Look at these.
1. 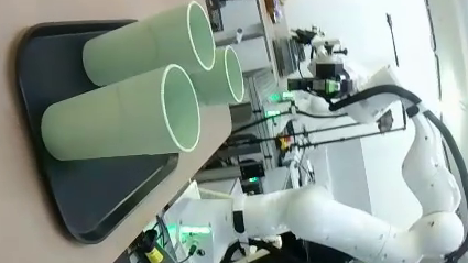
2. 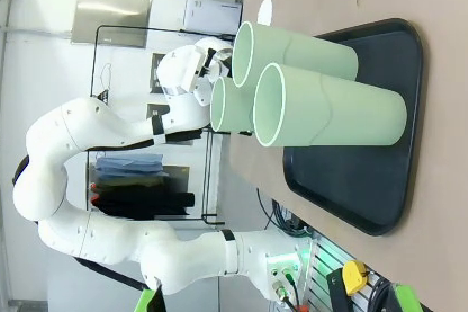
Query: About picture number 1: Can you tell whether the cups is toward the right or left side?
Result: left
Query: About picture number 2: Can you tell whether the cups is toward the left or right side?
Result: right
